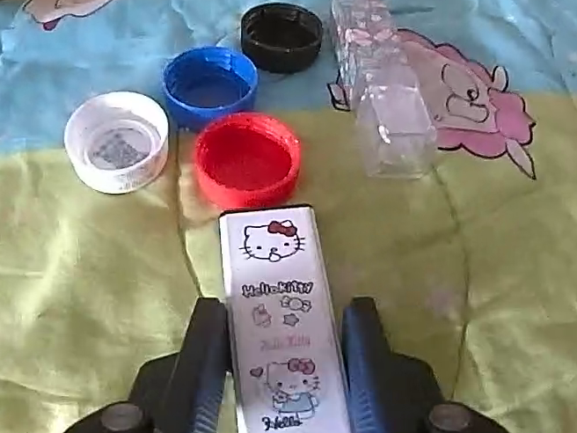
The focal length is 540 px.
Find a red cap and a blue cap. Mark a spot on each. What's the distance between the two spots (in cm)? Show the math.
Red cap: at (248, 160), depth ≈ 16.1 cm
Blue cap: at (211, 85), depth ≈ 17.9 cm
Difference in the image plane ≈ 2.9 cm
Depth difference = 17.9 − 16.1 = 1.8 cm
Total distance = √(difference in the image plane² + depth difference²) = √(2.9² + 1.8²) = 3.4 cm
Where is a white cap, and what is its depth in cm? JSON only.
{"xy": [116, 143], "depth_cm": 16.0}
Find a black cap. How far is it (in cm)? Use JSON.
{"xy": [281, 35], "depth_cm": 19.6}
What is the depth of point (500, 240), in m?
0.155
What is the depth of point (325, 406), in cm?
10.7
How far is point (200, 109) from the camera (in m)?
0.160
